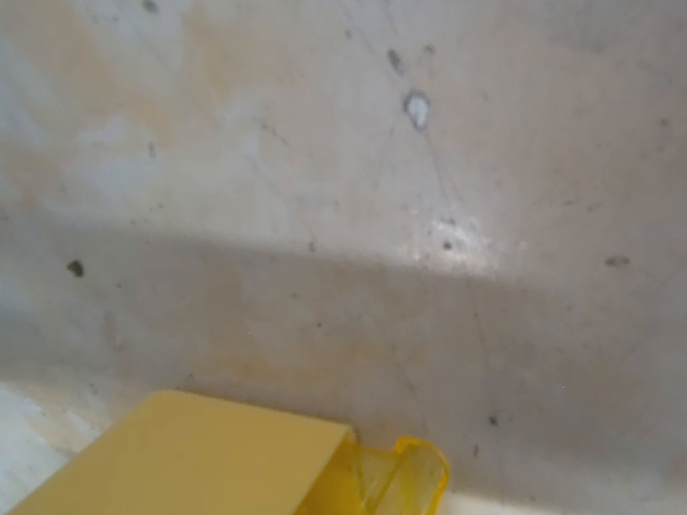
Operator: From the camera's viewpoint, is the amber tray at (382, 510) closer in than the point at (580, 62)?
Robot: No
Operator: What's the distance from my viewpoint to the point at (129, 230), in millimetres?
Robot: Roughly 115 mm from the viewpoint.
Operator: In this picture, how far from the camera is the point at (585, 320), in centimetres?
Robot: The camera is 7.8 cm from the point at (585, 320).
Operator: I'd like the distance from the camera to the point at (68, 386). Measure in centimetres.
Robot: Around 14.9 cm.
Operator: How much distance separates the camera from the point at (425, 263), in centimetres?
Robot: 8.7 cm or so.
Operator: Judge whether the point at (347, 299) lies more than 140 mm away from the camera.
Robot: No
